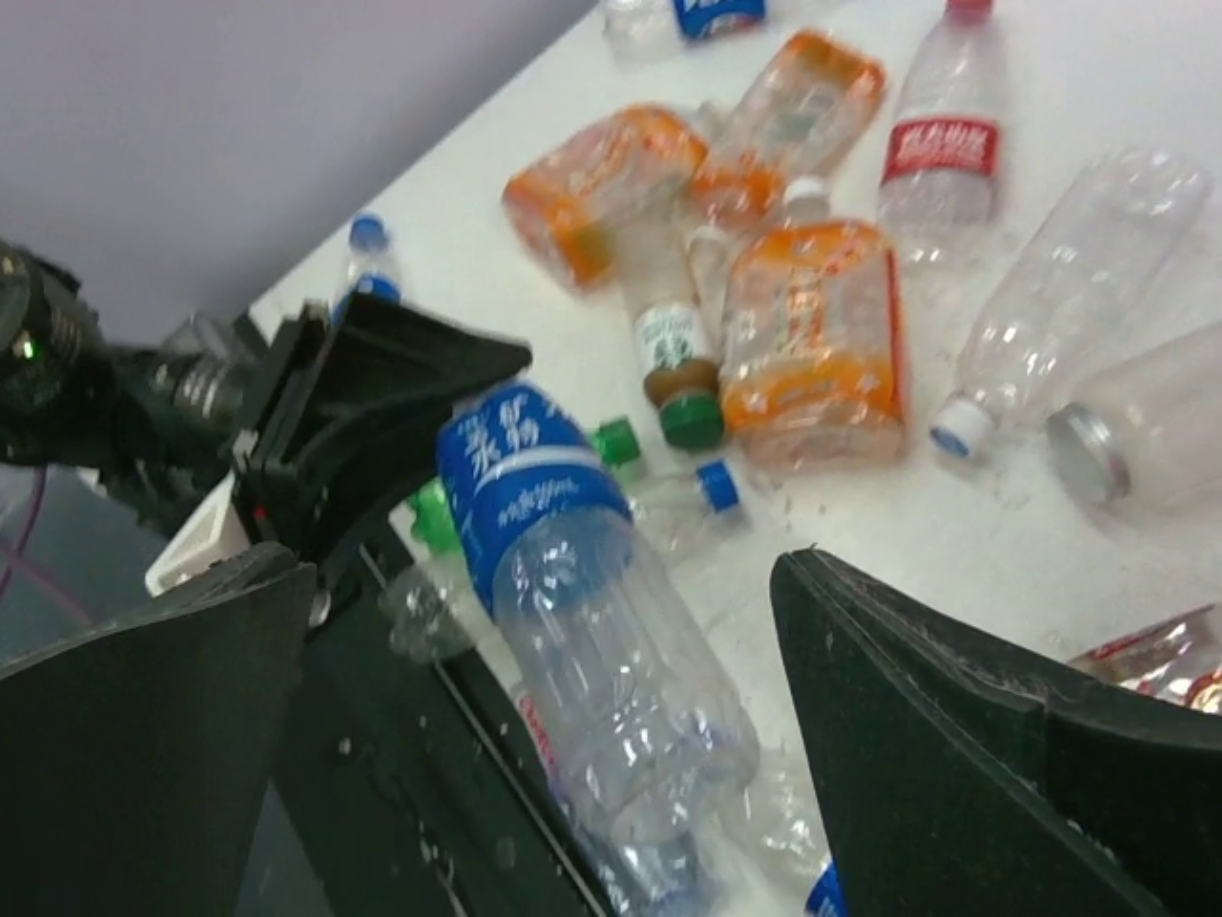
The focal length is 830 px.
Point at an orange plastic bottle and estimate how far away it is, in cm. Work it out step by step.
Position in the image: (812, 386)
Edge pixels: (726, 328), (899, 323)
Span in the image = sqrt((899 - 726)^2 + (328 - 323)^2) = 173 px
Physical span: about 10.0 cm
Depth = focal length * physical span / span in the image = 830 * 10.0 / 173 = 48.0 cm
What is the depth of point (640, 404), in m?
0.589
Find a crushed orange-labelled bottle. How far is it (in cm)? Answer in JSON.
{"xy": [625, 161], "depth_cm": 62.8}
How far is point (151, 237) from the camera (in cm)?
75.0
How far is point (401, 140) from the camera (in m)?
0.832
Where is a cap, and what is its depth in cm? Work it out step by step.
Position in the image: (1093, 469)
Edge pixels: (1063, 409), (1109, 501)
Span in the image = sqrt((1109 - 1063)^2 + (501 - 409)^2) = 103 px
Physical span: about 5.6 cm
Depth = focal length * physical span / span in the image = 830 * 5.6 / 103 = 45.1 cm
